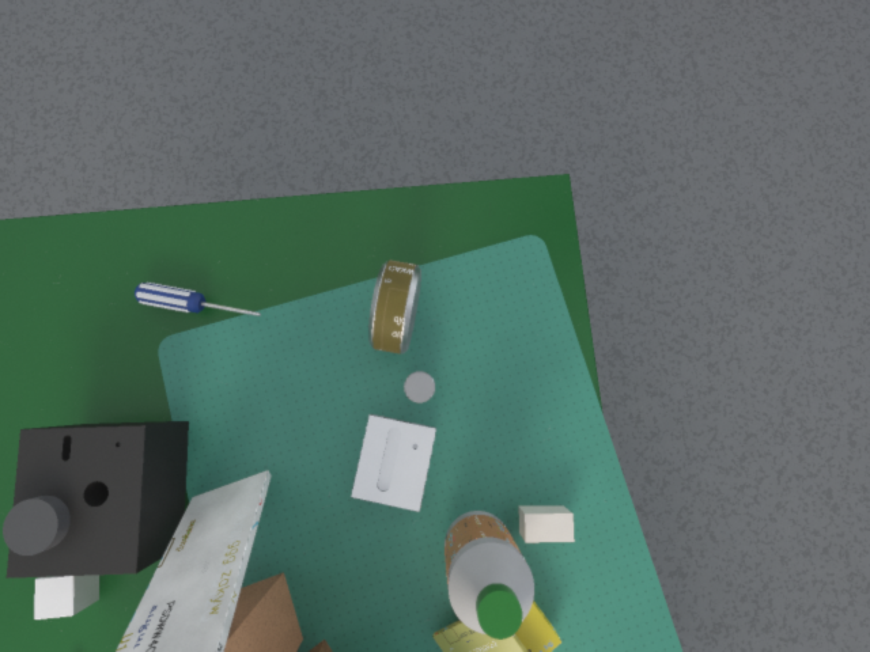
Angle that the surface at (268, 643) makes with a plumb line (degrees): 0 degrees
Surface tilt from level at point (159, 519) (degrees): 90 degrees
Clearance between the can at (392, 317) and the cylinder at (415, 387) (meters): 0.020 metres
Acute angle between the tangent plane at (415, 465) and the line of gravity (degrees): 90 degrees
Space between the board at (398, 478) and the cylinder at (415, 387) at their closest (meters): 0.021 metres
